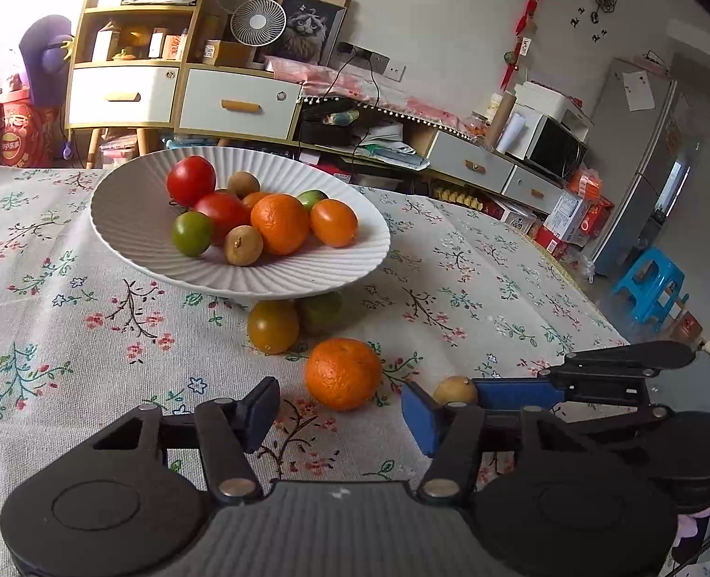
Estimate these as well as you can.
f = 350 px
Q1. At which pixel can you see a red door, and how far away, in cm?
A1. No red door in view, so I can't say.

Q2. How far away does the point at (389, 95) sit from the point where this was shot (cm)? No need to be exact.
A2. 111 centimeters, roughly.

